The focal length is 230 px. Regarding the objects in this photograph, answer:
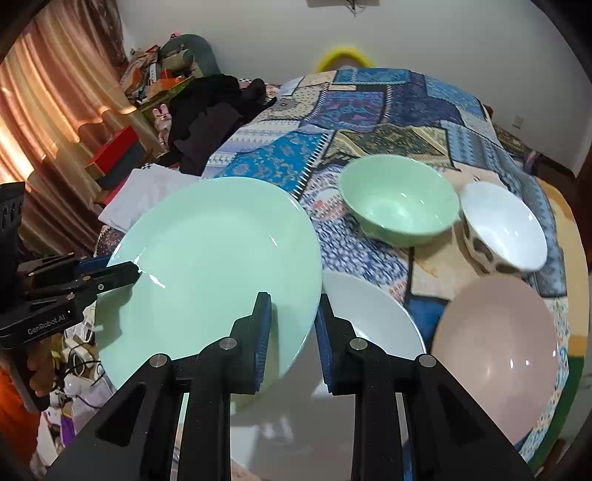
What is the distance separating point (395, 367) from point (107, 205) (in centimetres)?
91.9

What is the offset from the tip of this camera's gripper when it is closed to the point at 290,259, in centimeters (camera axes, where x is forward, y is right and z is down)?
(0.4, -0.1, -2.9)

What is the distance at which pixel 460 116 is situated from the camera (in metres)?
0.35

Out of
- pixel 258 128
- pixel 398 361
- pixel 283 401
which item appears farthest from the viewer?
pixel 258 128

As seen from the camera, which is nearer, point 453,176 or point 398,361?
point 398,361

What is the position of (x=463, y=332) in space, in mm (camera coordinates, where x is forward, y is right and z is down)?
(140, 145, 72)

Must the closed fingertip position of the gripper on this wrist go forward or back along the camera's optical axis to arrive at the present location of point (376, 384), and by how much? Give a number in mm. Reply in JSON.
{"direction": "back", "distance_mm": 73}

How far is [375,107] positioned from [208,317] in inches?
23.44

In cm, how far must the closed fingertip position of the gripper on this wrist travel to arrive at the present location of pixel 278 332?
2.0

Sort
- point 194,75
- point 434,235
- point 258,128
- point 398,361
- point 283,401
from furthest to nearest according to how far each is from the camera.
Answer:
point 194,75 > point 258,128 > point 434,235 > point 283,401 > point 398,361

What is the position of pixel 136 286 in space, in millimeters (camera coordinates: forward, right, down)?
(153, -124, 33)

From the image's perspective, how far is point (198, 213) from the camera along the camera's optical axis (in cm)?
17.3

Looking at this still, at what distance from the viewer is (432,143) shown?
13.21 inches

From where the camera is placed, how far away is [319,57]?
101.4cm

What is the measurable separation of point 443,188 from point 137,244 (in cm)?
32.3

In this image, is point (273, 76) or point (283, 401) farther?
point (273, 76)

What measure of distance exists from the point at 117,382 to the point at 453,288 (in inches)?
11.74

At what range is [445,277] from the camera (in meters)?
0.19

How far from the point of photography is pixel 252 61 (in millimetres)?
1134

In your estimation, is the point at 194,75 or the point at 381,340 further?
the point at 194,75

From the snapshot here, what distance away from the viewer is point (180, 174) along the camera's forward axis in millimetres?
601

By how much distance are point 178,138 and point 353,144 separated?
53.9cm

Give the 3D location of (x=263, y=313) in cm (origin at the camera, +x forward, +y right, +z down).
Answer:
(9.8, -1.2, 3.0)

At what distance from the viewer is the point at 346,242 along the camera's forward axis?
23.3cm

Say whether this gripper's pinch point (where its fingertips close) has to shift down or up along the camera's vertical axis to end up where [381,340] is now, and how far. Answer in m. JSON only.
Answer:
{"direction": "down", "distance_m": 0.038}

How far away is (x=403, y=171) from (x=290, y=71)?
136.6 cm

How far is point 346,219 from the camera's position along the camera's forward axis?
0.26m
